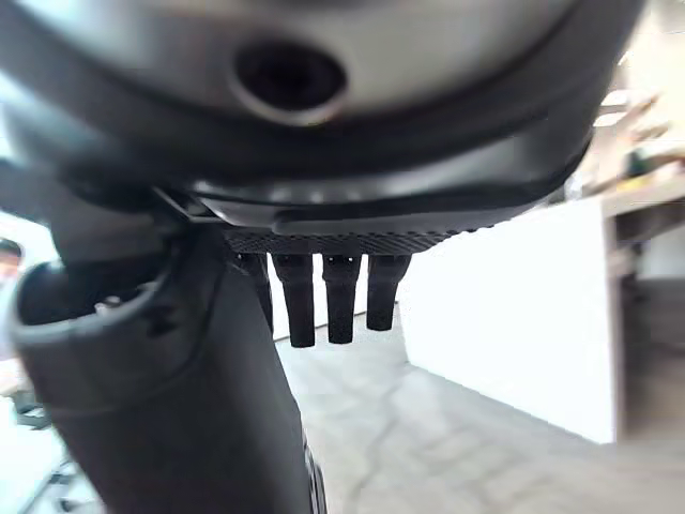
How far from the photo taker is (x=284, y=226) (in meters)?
0.07

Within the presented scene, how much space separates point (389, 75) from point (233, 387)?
57 mm

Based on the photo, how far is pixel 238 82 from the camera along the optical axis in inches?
1.76

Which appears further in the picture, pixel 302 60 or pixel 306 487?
pixel 306 487

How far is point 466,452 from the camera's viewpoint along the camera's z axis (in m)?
1.00

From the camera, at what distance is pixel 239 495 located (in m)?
0.06

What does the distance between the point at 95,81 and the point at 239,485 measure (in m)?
0.07

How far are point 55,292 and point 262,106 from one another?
1.70 inches

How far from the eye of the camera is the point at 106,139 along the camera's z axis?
47mm

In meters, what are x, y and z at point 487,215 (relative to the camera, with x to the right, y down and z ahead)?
(0.031, -0.011, 0.068)

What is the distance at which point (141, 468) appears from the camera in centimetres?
5.2

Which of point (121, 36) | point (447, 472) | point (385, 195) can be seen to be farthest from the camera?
point (447, 472)

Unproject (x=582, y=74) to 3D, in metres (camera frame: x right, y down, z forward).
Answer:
(0.036, -0.029, 0.047)

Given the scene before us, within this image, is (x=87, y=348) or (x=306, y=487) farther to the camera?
(x=306, y=487)

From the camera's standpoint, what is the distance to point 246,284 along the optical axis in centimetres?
6.4

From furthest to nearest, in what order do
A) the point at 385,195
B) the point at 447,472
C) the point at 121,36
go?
the point at 447,472, the point at 385,195, the point at 121,36

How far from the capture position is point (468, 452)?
1003 millimetres

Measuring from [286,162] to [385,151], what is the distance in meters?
0.02

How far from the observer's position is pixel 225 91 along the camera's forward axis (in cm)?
4.5

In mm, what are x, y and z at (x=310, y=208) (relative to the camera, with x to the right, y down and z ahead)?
(-6, -12, 64)

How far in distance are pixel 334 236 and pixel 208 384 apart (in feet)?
0.14

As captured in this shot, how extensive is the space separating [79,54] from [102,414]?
50mm

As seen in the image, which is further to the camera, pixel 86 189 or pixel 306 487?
pixel 306 487
